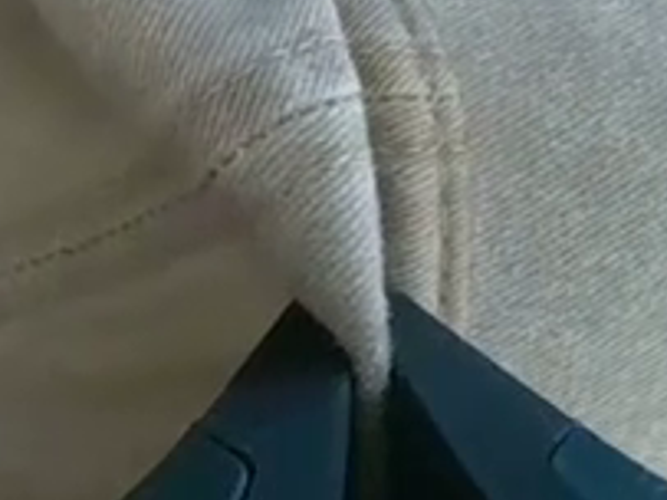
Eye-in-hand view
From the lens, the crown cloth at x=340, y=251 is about 3.6 in away.
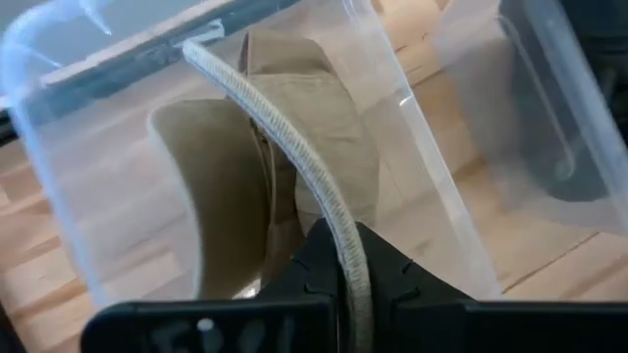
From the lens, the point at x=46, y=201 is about 11.7 in away.
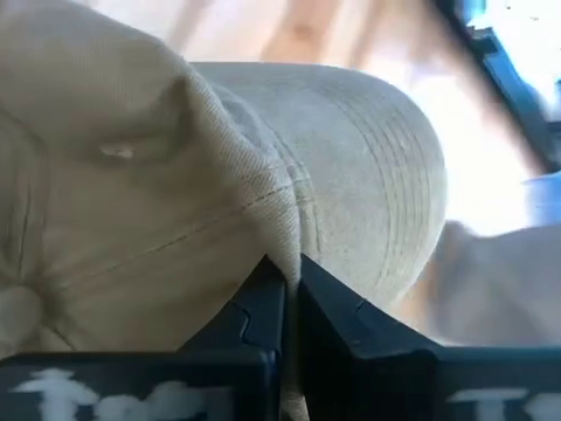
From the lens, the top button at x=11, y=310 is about 5.1 in away.
